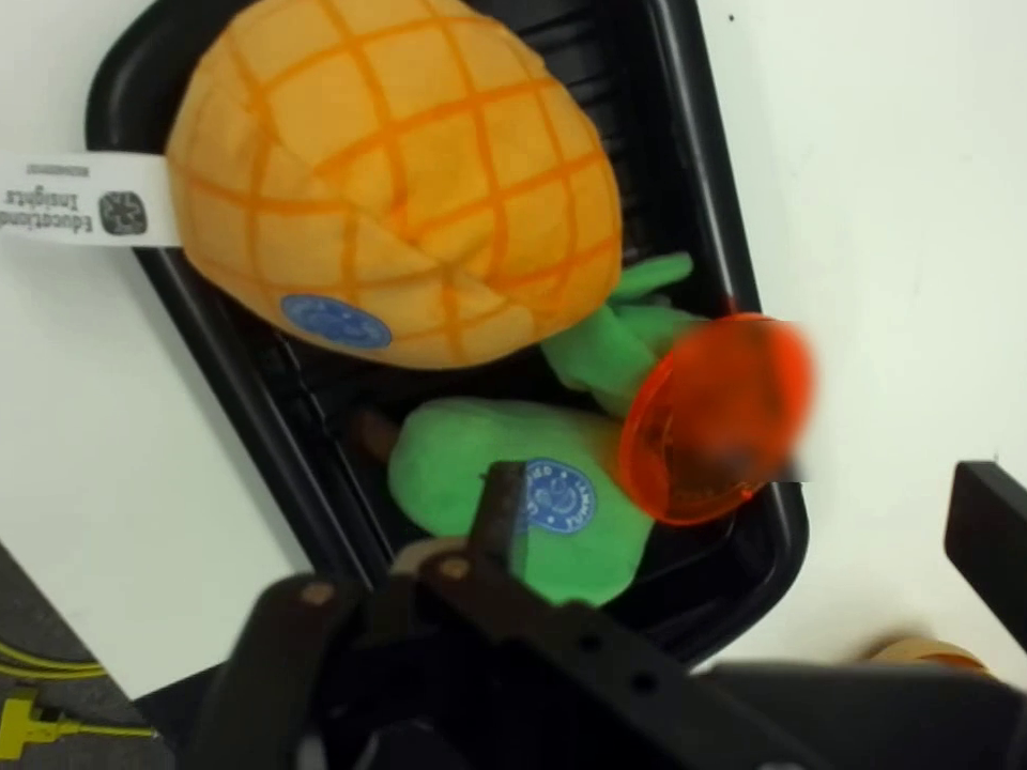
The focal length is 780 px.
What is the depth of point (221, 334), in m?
0.19
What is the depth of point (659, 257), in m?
0.22
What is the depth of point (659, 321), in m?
0.21
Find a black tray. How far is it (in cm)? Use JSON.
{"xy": [710, 172], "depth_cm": 20.8}
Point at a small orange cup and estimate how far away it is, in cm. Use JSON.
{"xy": [718, 417], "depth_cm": 22.0}
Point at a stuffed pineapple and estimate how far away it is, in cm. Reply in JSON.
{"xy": [408, 182], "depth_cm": 13.8}
